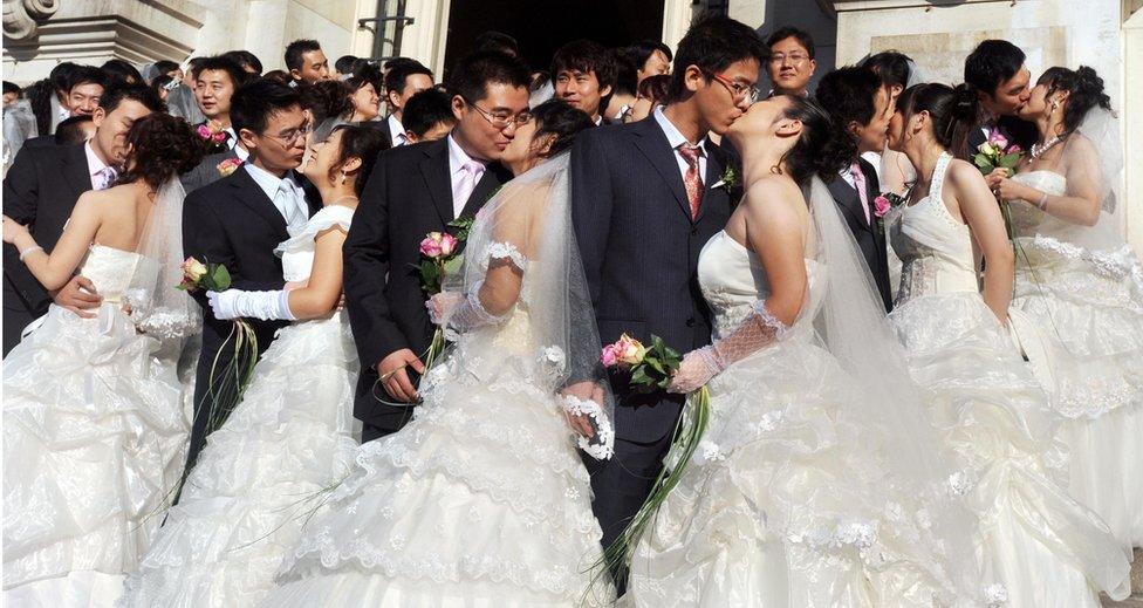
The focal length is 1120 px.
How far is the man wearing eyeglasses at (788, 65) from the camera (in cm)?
570.3
